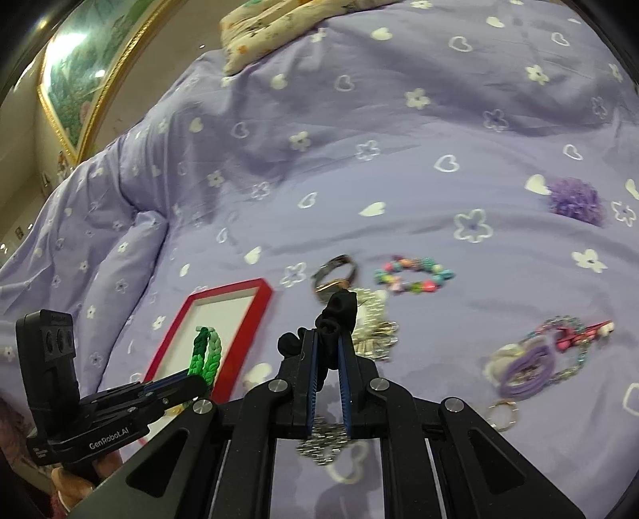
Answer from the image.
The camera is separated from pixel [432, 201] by 286mm.
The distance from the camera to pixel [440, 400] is 152mm.
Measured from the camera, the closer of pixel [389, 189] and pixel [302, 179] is pixel [389, 189].
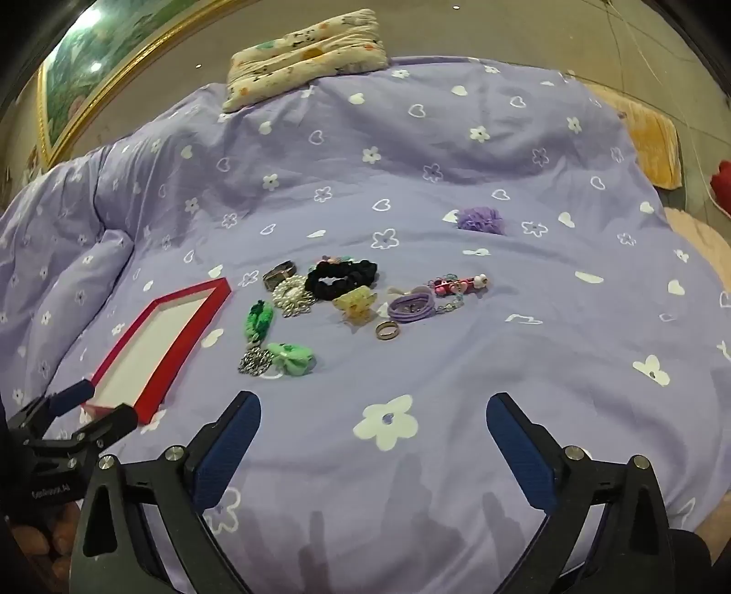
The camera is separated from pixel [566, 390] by 167mm.
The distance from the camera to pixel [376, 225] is 476mm.
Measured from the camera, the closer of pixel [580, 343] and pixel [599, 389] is pixel [599, 389].
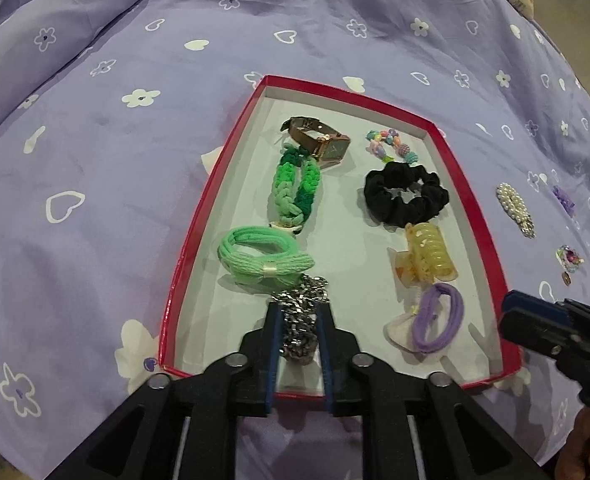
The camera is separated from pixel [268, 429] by 95mm.
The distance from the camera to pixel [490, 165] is 293mm.
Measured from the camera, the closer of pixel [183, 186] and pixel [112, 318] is pixel [112, 318].
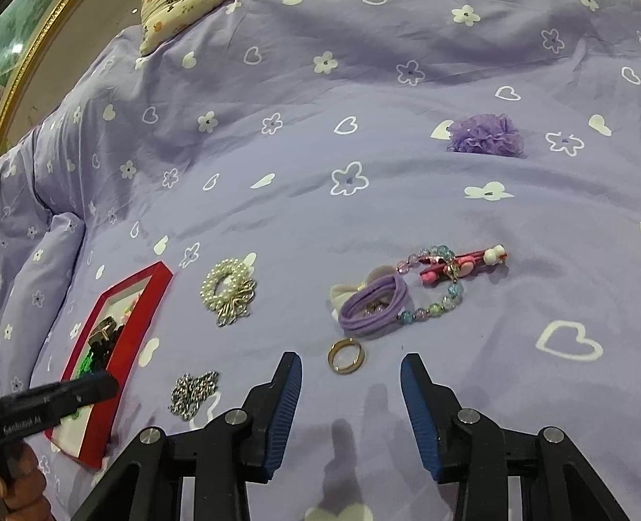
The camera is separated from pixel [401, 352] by 164mm.
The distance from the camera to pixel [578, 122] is 253mm.
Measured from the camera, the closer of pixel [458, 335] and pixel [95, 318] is pixel [458, 335].
